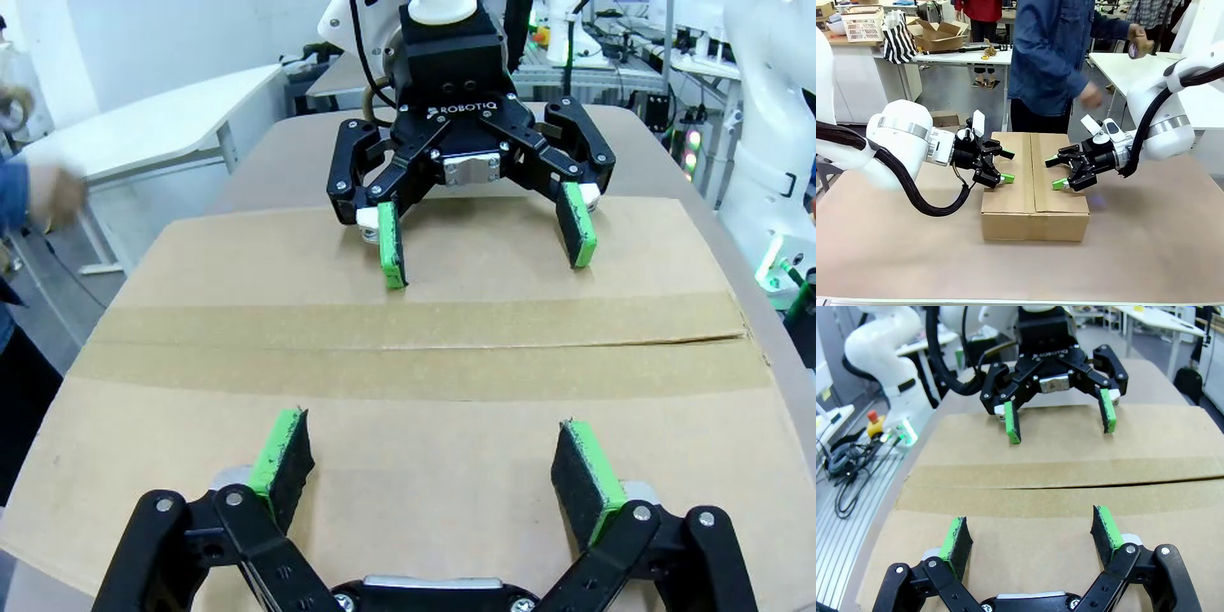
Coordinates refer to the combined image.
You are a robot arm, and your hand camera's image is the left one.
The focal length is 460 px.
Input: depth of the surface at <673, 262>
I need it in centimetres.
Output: 21.2
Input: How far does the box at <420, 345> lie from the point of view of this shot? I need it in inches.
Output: 7.6
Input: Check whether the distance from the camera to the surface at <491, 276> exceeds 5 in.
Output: yes
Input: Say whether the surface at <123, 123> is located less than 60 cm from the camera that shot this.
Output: no
